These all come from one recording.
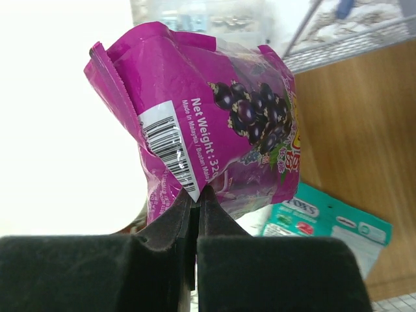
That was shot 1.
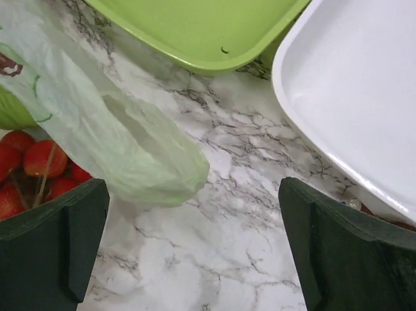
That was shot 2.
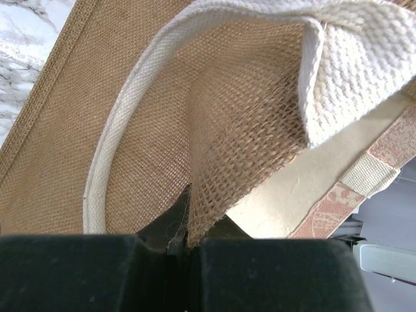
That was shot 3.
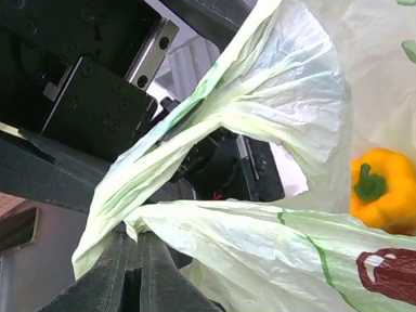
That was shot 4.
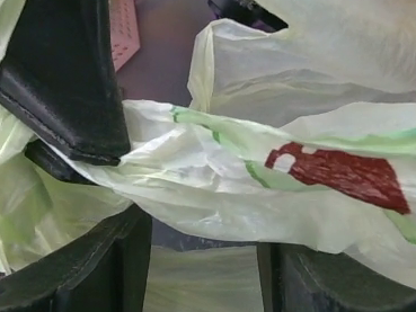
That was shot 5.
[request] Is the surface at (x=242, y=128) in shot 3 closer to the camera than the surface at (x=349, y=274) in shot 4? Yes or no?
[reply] Yes
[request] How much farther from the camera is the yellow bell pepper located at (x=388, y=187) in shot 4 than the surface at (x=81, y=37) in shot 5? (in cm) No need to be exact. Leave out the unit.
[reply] 27
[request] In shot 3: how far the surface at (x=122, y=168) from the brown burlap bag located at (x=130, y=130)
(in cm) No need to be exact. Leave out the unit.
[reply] 2
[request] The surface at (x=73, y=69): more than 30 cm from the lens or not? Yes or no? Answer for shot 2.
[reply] No
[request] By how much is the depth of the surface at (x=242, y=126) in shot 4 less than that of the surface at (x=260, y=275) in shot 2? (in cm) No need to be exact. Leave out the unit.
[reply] 19
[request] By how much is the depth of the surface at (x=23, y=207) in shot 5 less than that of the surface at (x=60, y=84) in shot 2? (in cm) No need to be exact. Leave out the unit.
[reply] 5
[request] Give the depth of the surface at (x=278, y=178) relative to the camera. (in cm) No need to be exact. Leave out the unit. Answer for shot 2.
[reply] 34
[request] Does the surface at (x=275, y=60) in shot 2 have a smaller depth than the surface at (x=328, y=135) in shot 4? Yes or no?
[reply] No
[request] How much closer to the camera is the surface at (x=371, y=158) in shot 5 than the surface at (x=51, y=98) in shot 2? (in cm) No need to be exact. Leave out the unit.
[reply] 6
